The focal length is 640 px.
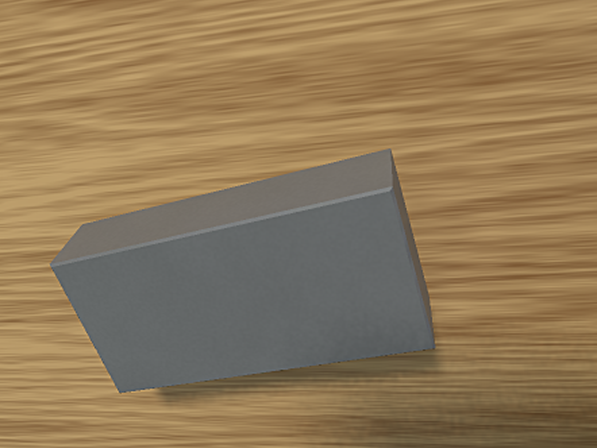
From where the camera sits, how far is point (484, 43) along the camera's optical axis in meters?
0.11

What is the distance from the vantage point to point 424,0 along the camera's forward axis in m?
0.11

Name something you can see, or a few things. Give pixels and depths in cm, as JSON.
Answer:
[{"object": "block", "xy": [253, 278], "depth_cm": 11.8}]

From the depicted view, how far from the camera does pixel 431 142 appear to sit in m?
0.12

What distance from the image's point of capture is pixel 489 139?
0.392 ft

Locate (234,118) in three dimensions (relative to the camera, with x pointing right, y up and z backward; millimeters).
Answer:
(-12, 20, -122)

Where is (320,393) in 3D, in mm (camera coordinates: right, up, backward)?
(5, -40, -153)

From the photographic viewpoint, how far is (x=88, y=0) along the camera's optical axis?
0.11 metres

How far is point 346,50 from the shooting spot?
114mm

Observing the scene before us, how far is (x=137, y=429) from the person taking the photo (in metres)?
0.17

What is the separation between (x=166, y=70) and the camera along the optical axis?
0.12 meters
